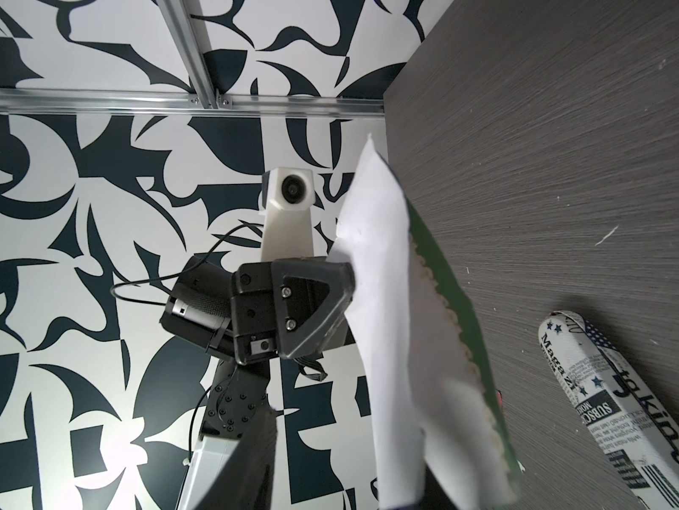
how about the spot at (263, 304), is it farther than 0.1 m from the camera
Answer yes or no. yes
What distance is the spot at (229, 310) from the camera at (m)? 0.261
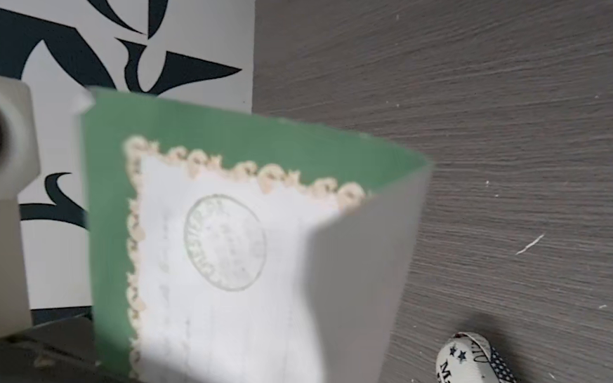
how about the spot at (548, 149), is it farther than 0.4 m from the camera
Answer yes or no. no
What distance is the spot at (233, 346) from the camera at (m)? 0.099
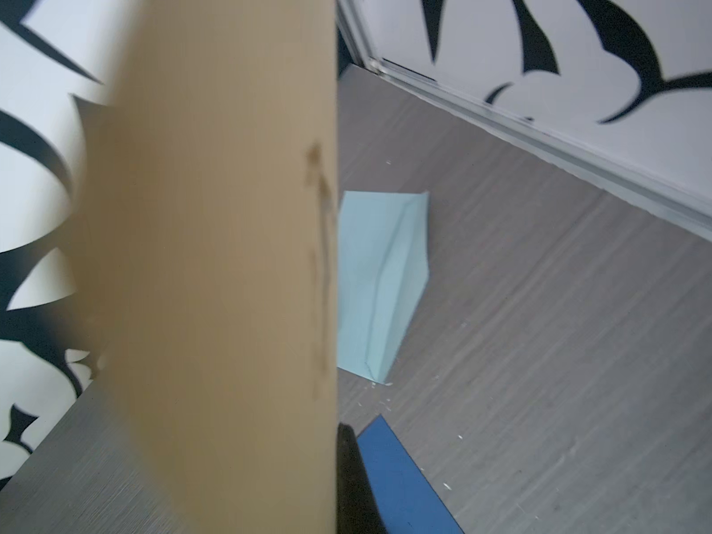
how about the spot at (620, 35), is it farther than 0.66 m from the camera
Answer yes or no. no
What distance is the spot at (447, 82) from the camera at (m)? 0.453
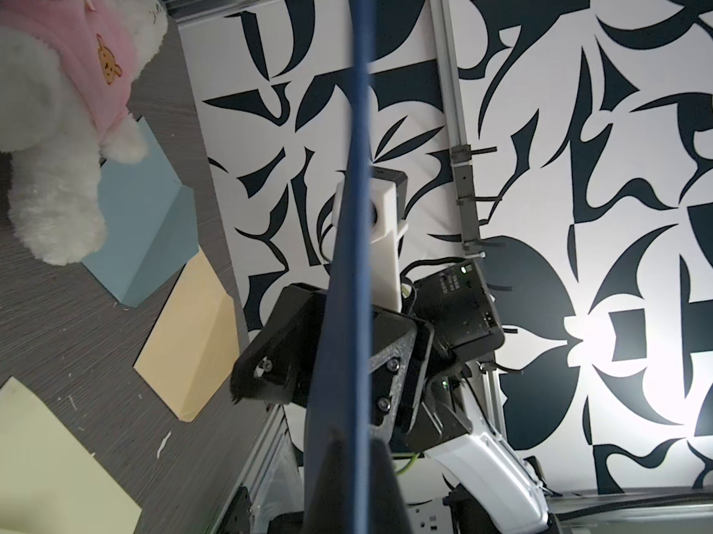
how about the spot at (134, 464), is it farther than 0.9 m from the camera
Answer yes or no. no
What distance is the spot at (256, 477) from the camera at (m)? 0.738
